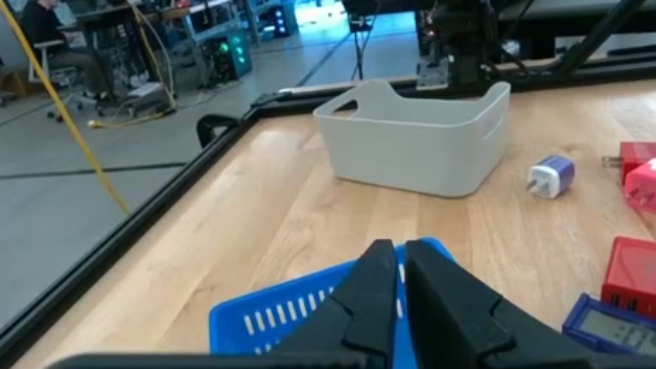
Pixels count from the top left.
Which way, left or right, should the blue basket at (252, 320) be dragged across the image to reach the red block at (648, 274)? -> right
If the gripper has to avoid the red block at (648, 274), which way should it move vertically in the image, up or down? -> up
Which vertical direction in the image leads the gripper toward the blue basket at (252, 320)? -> down
